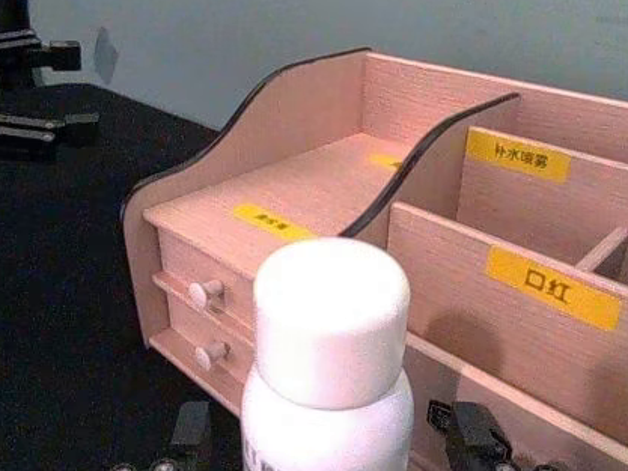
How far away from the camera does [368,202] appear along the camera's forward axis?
1.018ft

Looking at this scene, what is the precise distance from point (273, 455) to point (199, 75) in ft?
1.91

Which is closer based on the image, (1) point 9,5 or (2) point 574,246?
(2) point 574,246

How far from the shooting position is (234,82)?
620 mm

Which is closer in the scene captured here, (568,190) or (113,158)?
(568,190)

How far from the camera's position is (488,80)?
0.33 m

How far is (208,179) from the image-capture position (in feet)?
1.06

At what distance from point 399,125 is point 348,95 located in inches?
1.51

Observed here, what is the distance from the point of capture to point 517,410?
17.7 centimetres

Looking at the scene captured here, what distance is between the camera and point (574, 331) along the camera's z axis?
0.22 m

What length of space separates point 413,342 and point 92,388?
0.606 feet

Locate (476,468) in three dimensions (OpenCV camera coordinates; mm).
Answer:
(39, 56, 143)

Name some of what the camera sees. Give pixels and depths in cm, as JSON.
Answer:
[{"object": "facial cleanser", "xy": [329, 422], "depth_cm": 13.2}]

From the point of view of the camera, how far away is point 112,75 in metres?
0.79

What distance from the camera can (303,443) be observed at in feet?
0.44

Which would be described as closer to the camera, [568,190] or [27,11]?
[568,190]

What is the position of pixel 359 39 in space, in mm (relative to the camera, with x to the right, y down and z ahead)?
(37, -162, 490)

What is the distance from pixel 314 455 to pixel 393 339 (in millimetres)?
32
